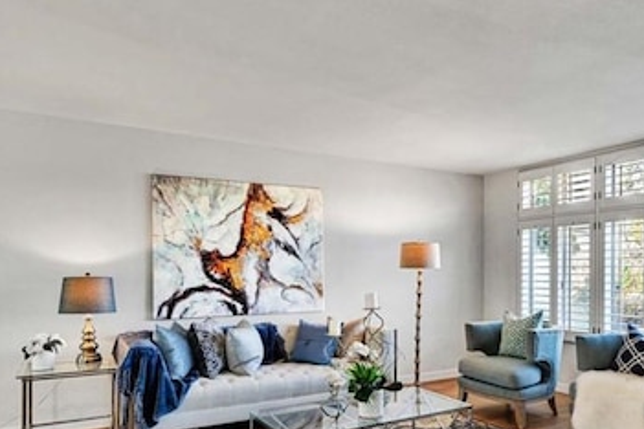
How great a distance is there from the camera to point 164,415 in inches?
146

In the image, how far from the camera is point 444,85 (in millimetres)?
3417

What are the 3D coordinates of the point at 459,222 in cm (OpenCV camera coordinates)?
(168, 11, 624)

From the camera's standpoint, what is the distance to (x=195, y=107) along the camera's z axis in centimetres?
406

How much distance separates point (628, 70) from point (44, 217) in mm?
4257

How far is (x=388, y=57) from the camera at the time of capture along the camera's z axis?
3.04 m

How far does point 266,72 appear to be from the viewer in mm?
3321

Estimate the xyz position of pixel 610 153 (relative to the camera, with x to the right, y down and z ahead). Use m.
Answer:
(2.77, -0.58, 4.85)

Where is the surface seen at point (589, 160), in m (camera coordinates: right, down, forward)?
(2.68, -0.53, 5.06)

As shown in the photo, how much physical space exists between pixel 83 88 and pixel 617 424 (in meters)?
4.18

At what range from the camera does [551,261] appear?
533cm

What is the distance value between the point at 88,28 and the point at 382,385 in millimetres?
2580

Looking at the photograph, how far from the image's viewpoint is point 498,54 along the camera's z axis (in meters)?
2.92

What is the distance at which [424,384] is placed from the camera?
563cm

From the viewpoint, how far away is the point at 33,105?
4167 mm

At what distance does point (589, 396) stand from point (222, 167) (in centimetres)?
359

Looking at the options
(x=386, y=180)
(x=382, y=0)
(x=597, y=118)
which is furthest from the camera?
(x=386, y=180)

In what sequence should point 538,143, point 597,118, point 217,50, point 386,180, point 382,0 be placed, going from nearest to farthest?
point 382,0
point 217,50
point 597,118
point 538,143
point 386,180

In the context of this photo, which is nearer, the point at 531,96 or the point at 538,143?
the point at 531,96

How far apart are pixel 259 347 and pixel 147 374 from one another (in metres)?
1.02

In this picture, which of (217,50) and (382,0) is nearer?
(382,0)

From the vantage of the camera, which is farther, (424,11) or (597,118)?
(597,118)

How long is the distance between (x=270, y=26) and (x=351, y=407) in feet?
7.46
